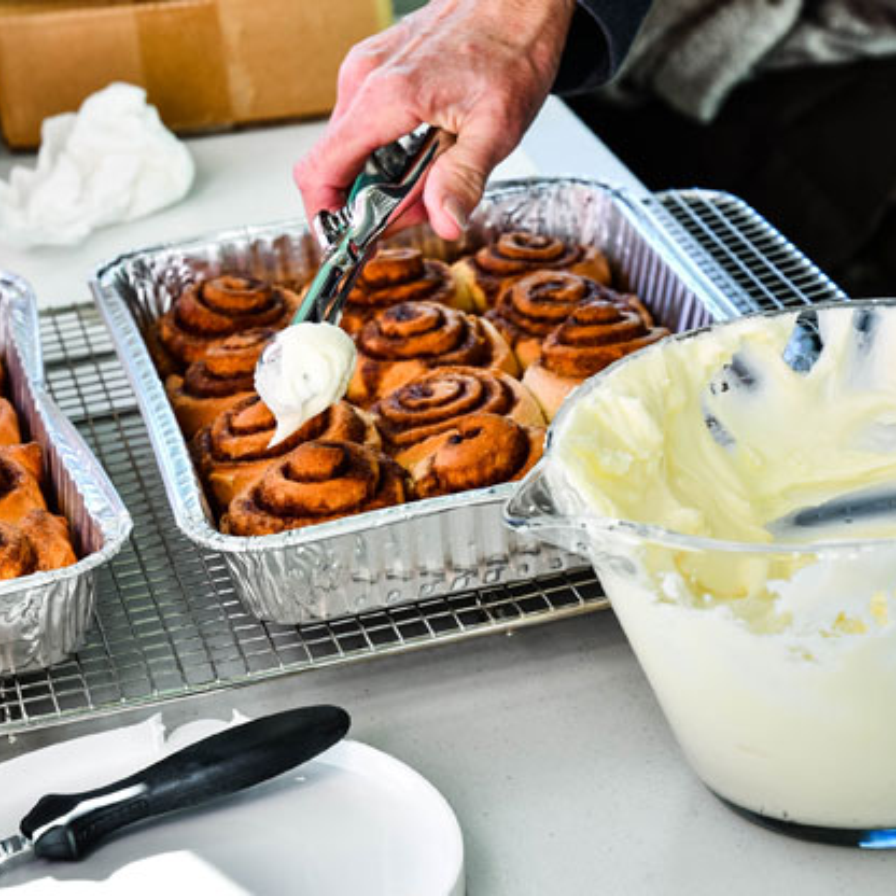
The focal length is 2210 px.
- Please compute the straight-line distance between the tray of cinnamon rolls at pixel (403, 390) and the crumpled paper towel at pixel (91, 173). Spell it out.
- seventeen inches
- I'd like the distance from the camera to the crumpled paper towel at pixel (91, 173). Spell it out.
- sixty inches
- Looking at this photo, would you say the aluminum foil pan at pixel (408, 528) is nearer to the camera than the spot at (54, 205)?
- yep
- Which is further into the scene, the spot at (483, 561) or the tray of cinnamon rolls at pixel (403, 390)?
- the tray of cinnamon rolls at pixel (403, 390)
